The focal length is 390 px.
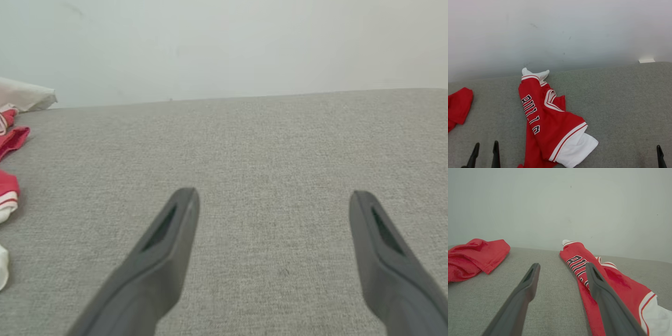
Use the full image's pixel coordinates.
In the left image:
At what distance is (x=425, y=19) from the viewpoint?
63.6 cm

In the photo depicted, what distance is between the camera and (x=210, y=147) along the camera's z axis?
33.9 centimetres

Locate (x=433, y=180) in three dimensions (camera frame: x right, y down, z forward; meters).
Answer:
(0.159, 0.011, 0.277)

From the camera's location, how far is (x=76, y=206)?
28.4 centimetres

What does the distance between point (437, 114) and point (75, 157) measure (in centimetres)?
35.8

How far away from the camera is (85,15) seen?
26.15 inches

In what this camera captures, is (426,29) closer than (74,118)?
No

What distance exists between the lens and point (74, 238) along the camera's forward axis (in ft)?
0.846

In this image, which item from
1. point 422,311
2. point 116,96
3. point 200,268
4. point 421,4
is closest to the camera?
point 422,311

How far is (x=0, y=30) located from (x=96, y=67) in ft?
0.529

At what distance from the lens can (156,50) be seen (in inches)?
27.24

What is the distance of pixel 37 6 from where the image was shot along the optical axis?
25.97 inches

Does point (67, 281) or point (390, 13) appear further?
point (390, 13)

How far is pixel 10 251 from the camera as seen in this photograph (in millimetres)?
254

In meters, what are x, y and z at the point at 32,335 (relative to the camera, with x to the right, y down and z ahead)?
(-0.094, 0.082, 0.208)

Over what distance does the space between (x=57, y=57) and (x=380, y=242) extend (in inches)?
28.83

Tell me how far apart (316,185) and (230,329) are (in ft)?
0.409

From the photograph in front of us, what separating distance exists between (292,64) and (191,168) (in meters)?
0.452

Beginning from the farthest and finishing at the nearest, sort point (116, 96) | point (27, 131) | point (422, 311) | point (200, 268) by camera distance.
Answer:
point (116, 96), point (27, 131), point (200, 268), point (422, 311)

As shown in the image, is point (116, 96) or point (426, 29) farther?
point (116, 96)

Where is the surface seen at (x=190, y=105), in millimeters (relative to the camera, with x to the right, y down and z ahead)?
(-37, -70, 443)

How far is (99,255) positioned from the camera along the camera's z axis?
0.244 m

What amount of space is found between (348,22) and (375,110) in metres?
0.321
